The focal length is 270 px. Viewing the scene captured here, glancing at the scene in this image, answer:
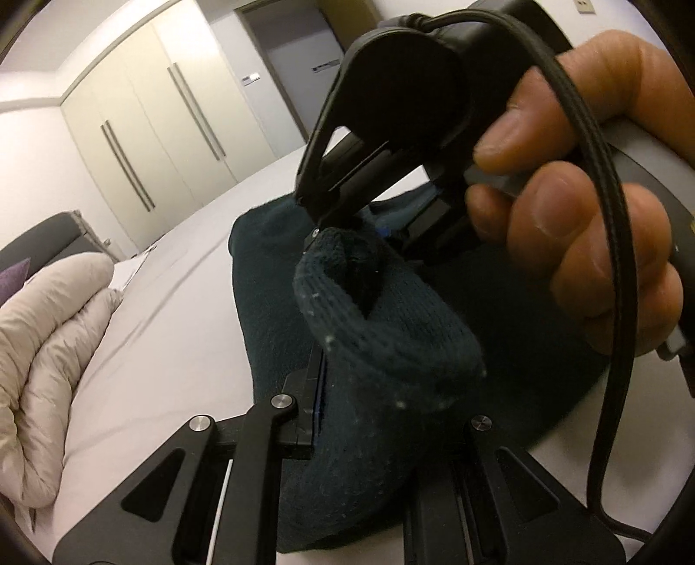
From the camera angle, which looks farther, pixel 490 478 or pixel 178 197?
pixel 178 197

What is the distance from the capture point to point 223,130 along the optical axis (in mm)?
1926

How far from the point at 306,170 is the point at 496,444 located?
118mm

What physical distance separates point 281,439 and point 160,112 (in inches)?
106.80

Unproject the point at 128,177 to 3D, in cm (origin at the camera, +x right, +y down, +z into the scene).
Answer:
(-201.2, -104.4, 173.2)

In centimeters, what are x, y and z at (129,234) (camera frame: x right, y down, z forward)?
(-215.3, -55.0, 201.9)

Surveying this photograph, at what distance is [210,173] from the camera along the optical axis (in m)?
2.093

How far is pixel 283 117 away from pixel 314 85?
30.24 inches

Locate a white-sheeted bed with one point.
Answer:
(174, 330)

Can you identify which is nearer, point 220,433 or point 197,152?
point 220,433

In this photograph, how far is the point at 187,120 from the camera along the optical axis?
172.1cm

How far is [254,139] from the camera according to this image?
208.2 cm

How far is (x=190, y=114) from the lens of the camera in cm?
170.1

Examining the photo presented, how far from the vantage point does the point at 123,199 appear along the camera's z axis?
71.55 inches

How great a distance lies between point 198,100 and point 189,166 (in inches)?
24.93

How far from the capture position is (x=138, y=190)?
1.845 meters

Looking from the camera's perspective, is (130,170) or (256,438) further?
(130,170)

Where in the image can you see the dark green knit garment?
(391, 348)

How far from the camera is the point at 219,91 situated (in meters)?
1.693
